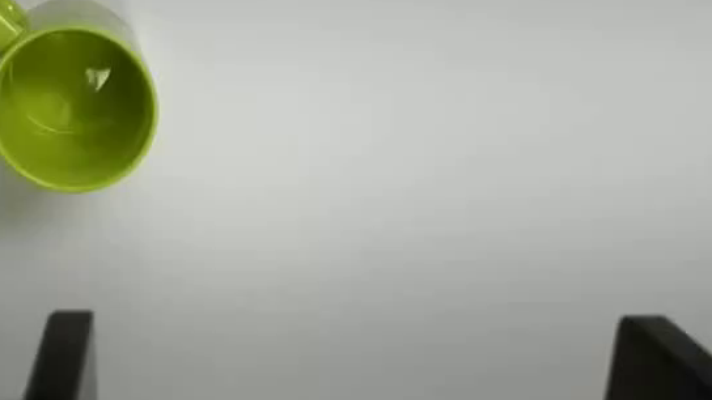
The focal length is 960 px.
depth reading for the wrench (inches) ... not visible
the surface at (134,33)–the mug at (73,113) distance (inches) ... 2.3
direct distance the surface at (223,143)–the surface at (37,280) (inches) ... 5.8
